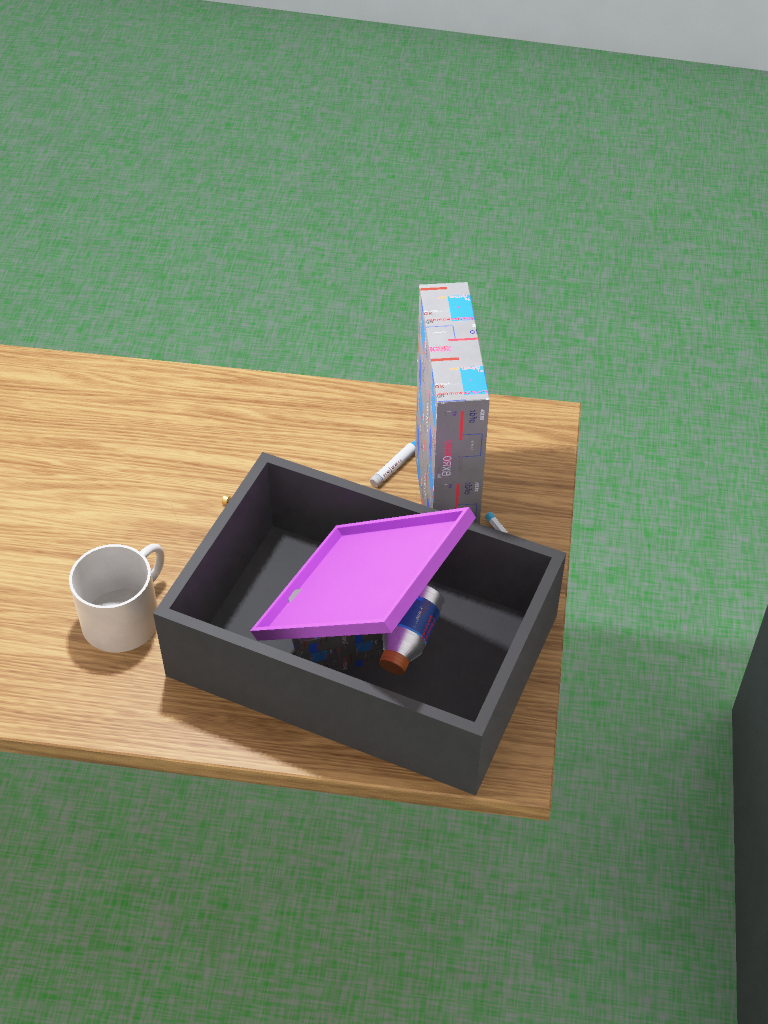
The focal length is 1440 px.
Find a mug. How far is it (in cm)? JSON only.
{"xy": [115, 585], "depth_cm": 171.5}
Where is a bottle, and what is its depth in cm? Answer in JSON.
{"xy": [411, 632], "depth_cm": 155.0}
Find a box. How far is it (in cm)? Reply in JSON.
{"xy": [450, 400], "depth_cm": 152.9}
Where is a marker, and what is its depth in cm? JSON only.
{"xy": [393, 465], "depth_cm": 184.1}
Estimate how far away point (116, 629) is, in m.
1.635
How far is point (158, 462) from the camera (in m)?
1.861
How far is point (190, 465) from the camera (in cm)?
185.8
